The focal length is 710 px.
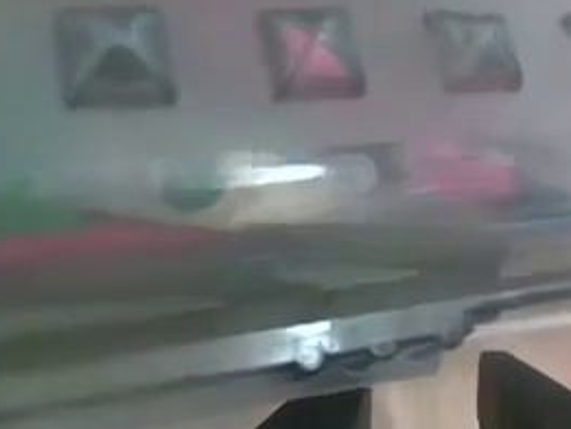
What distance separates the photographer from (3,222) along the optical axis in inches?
3.06

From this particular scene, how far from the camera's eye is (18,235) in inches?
3.09

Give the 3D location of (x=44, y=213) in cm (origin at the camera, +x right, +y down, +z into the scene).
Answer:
(-2.5, 0.0, 7.8)

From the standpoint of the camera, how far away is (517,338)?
0.460 ft

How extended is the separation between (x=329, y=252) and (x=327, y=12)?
1.22 inches

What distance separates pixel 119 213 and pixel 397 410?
7.3cm

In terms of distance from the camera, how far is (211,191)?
82mm

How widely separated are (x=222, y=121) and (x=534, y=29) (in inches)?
1.89

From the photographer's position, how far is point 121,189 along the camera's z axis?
80 mm

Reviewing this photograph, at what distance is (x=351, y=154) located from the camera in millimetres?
87

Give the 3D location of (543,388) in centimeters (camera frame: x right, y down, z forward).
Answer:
(3.3, 2.2, 8.6)

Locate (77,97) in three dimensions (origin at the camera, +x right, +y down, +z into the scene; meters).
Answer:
(-0.023, -0.013, 0.082)

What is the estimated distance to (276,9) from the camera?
0.09 metres

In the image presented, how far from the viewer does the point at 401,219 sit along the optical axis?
0.288 ft

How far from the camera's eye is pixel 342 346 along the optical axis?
10.6 cm

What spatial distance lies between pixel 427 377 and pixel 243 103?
0.07m
